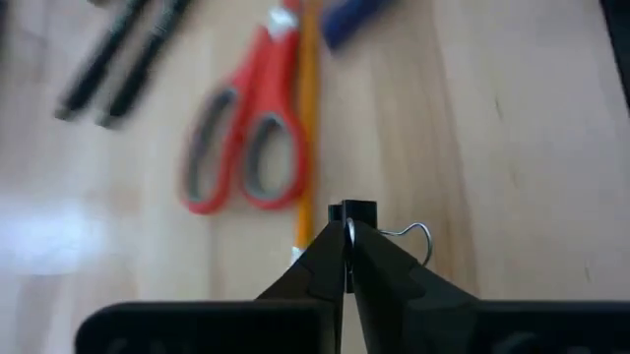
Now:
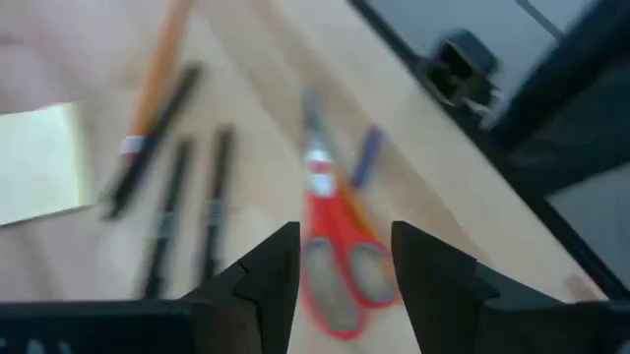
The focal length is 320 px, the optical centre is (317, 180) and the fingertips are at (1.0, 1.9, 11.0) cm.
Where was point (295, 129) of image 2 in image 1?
out of view
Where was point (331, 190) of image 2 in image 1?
[285, 30]
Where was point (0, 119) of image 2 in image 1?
out of view
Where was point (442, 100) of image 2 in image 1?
out of view
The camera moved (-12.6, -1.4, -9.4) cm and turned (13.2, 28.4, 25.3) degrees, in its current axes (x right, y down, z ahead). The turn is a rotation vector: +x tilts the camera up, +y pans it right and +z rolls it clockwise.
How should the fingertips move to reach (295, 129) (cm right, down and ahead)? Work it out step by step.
Same point in image 1: out of view, so can't triangulate
Estimated depth ≈ 26.2 cm
Right of the camera = (x − centre x) × depth ÷ focal length = (295 − 317) × 26.2 ÷ 320 = -1.8 cm
Down from the camera = (y − centre y) × depth ÷ focal length = (129 − 180) × 26.2 ÷ 320 = -4.2 cm
From the fingertips = (right, down, depth) − fingertips = (-1.8, -4.2, 26.2) − (1.0, 1.9, 11.0) = (-2.8, -6.1, 15.2) cm
If I closed now, would that point be between the fingertips? no
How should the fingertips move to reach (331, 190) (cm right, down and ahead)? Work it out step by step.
Same point in image 1: (285, 30)
Lens distortion: small
Without the rotation = (285, 30) rotated by (-13.2, -28.4, -25.3) degrees = (55, 157)
Shift in x = 55 − 331 = -276 px
Pixels from centre = 55 − 317 = -262 px
Depth = (focal length × move right − pixels from centre × move ahead) ÷ shift = (320 × (-12.6) − (-262) × (-9.4)) ÷ (-276) = (-4032 − 2462.8) ÷ (-276) = -6494.8 ÷ (-276) = 23.5 cm
Right of the camera = (x − centre x) × depth ÷ focal length = (331 − 317) × 23.5 ÷ 320 = 1.0 cm
Down from the camera = (y − centre y) × depth ÷ focal length = (190 − 180) × 23.5 ÷ 320 = 0.7 cm
From the fingertips = (right, down, depth) − fingertips = (1.0, 0.7, 23.5) − (1.0, 1.9, 11.0) = (0.0, -1.2, 12.5) cm
If I closed now, would that point be between the fingertips? no
